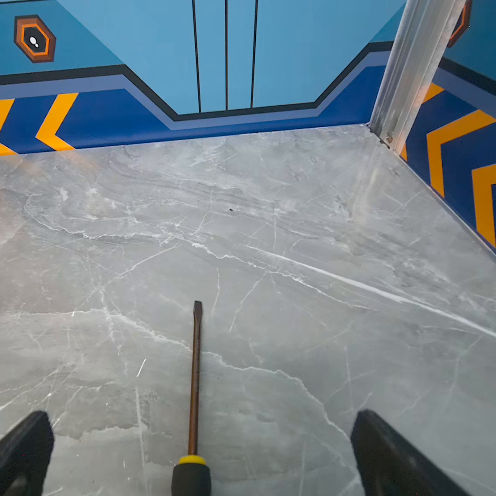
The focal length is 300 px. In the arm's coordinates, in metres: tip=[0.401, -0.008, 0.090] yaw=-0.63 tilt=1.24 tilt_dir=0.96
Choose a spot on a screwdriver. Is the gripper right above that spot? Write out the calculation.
Screwdriver: at (191, 472)
Going straight down, the gripper lands at: (213, 475)
Offset right in the picture ≈ -0.010 m
Offset up in the picture ≈ 0.000 m
Picture right, in the arm's axes = (cos(yaw), sin(yaw)) = (cos(-0.63), sin(-0.63)) = (0.808, -0.589)
Picture up, in the arm's axes = (-sin(yaw), cos(yaw)) = (0.589, 0.808)
Move = offset right * picture right + offset up * picture up = -0.010 * (0.808, -0.589) + 0.000 * (0.589, 0.808) = (-0.008, 0.006) m
Target = tip + move = (0.401, -0.008) + (-0.008, 0.006) = (0.393, -0.002) m
Distance to move = sqrt((-0.008)^2 + 0.006^2) = 0.010 m
Lined up (within 0.02 m)? 0.010 < 0.02, so yes
